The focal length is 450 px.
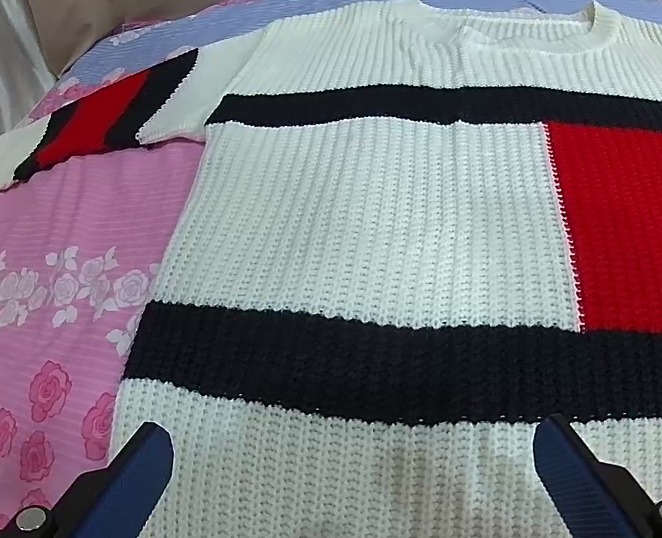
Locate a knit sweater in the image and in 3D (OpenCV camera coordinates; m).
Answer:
(387, 226), at (0.030, -0.023, 0.235)

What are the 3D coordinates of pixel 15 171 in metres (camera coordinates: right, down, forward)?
(-0.346, -0.111, 0.391)

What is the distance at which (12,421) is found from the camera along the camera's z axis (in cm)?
22.0

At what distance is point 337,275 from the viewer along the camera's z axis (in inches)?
8.69

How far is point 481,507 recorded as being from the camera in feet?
0.488

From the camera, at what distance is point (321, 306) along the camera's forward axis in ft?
0.697

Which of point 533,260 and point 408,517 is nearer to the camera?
point 408,517

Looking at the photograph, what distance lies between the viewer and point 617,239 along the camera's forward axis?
20.3 centimetres

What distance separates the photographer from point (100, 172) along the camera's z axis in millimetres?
346

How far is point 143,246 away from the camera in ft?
0.914

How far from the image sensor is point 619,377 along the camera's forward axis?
164mm

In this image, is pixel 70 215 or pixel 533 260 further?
pixel 70 215

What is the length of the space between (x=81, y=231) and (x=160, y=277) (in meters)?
0.118

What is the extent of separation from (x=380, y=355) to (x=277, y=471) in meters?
0.068

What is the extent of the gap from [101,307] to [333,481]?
0.182 metres

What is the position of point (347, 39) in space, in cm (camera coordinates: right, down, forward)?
(1.3, -21.1, 37.1)

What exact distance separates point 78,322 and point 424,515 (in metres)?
0.232

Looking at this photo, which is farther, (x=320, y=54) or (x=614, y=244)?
(x=320, y=54)
